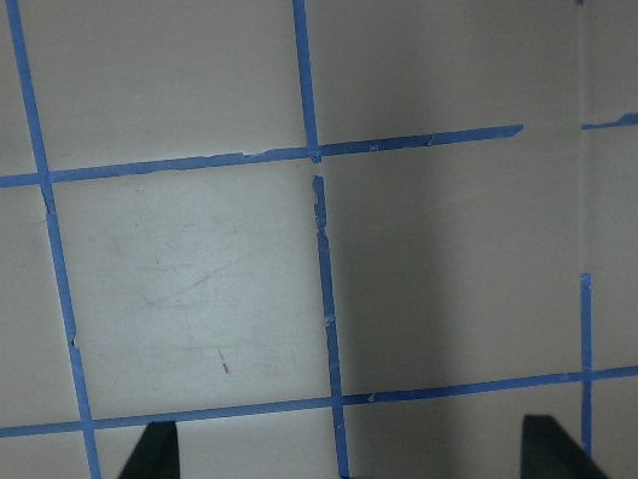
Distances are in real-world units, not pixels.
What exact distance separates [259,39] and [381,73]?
108 mm

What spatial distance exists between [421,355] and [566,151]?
227mm

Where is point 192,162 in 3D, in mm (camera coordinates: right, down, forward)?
(-112, -68, 491)

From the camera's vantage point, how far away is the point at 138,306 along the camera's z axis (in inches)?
20.29

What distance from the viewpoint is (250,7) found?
0.47m

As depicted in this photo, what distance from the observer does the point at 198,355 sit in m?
0.53

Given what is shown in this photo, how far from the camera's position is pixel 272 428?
21.49 inches

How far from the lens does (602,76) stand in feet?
1.61

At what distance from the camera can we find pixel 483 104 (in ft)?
1.62

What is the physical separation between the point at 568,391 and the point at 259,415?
0.983ft

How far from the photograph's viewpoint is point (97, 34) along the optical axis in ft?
1.53

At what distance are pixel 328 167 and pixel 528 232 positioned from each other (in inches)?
7.60

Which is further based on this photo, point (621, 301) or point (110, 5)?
point (621, 301)

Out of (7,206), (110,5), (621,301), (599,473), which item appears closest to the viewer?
(599,473)

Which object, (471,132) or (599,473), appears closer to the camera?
(599,473)

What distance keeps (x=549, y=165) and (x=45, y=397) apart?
51.5 centimetres

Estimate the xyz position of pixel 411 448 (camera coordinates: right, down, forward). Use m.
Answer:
(0.090, 0.204, 0.556)

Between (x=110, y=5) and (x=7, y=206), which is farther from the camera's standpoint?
(x=7, y=206)

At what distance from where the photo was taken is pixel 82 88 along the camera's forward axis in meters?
0.47

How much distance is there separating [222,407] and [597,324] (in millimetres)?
364

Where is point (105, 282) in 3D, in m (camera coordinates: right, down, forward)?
(-0.196, 0.039, 0.510)

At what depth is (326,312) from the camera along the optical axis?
1.721ft

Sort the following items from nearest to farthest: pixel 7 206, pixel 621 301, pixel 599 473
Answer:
pixel 599 473 → pixel 7 206 → pixel 621 301
